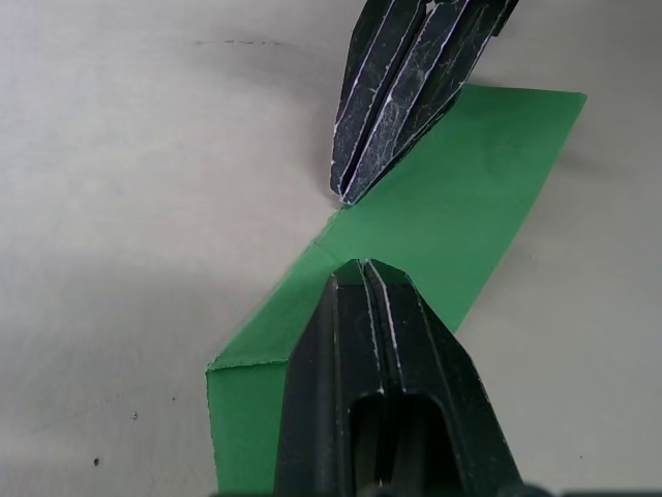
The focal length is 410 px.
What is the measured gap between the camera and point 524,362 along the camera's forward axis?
0.106 m

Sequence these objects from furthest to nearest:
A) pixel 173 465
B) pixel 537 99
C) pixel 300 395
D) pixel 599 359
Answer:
1. pixel 537 99
2. pixel 599 359
3. pixel 173 465
4. pixel 300 395

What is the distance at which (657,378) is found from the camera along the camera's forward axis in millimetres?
107

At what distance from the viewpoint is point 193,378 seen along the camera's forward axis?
0.096 metres

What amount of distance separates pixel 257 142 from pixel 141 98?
0.044m

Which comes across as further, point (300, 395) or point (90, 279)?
point (90, 279)

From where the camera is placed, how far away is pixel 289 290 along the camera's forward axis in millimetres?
105

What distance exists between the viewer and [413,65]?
0.102m

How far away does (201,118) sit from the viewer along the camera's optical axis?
0.429ft

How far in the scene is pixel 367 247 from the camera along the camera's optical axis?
0.353ft

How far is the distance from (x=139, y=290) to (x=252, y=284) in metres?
0.029

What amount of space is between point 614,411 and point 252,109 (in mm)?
135

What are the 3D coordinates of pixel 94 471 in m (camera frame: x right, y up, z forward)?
(-0.052, -0.049, 0.088)

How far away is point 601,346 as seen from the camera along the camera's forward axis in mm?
110

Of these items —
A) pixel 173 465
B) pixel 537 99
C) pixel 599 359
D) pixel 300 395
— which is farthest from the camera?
pixel 537 99

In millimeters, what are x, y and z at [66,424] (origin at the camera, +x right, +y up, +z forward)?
(-60, -40, 91)

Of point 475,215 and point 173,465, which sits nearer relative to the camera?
point 173,465

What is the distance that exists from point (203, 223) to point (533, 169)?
100mm

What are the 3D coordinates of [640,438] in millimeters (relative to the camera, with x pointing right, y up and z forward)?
(78, -48, 101)

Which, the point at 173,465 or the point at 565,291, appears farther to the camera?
the point at 565,291

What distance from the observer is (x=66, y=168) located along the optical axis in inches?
4.75

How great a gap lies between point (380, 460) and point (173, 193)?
0.092 m
